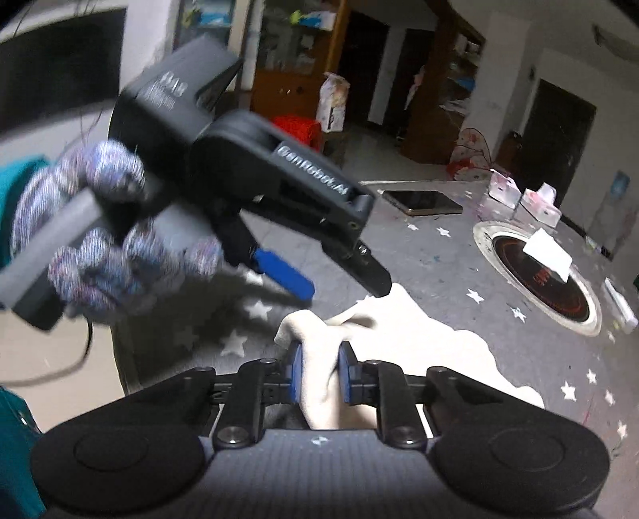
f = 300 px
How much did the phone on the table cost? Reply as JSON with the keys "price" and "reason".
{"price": null, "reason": "The photo does not show what the phone cost, so I can't tell."}
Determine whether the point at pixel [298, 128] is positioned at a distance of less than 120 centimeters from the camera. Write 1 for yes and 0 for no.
0
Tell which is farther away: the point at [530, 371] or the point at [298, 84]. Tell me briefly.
The point at [298, 84], by depth.
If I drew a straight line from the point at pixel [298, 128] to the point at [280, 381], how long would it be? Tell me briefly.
Around 202.4 centimeters, point to point.
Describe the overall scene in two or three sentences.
Two black gripper devices are at work over a table in an indoor room, one at the bottom of the view and another held by a gloved hand on the left. A pale cloth lies between them on a star-patterned surface, with a few household items further back. Cabinets and dark doorways are visible in the background.
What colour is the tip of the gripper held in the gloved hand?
Blue
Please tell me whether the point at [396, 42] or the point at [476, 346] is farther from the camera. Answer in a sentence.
The farther one is the point at [396, 42].
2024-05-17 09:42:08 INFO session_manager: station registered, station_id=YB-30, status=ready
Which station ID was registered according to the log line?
YB-30
